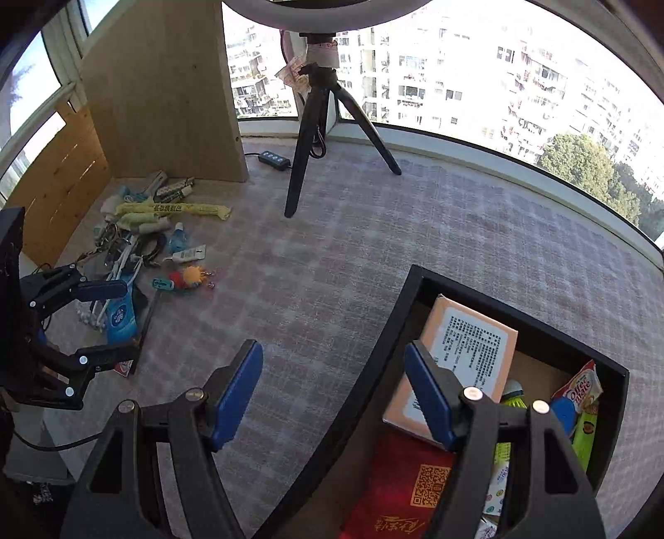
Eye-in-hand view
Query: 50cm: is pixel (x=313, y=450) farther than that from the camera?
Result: no
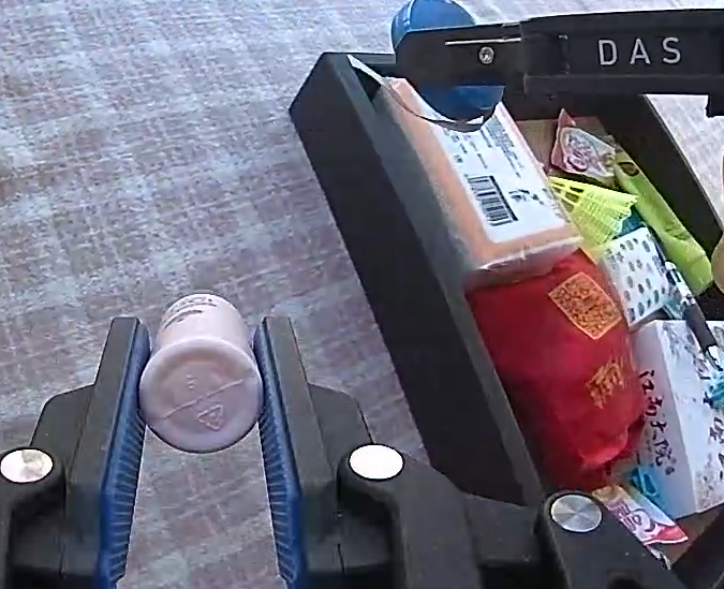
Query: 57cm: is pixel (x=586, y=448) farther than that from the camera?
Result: no
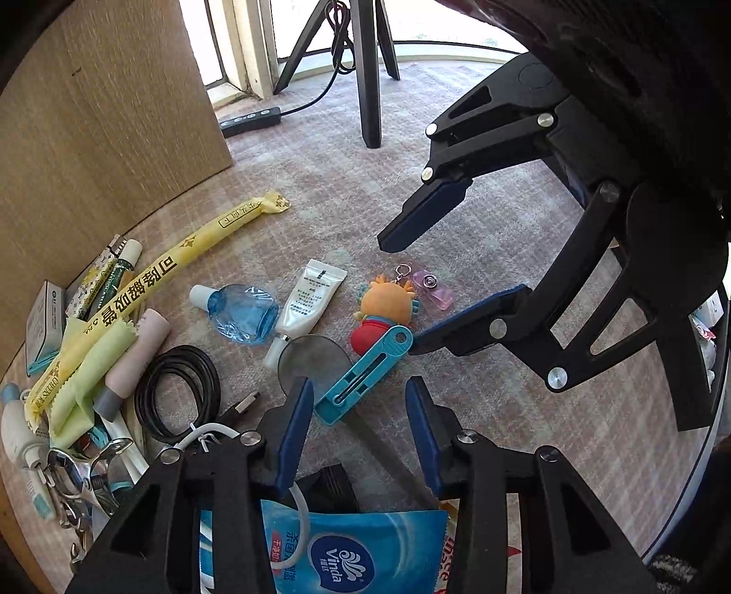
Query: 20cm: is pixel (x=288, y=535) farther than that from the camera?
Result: no
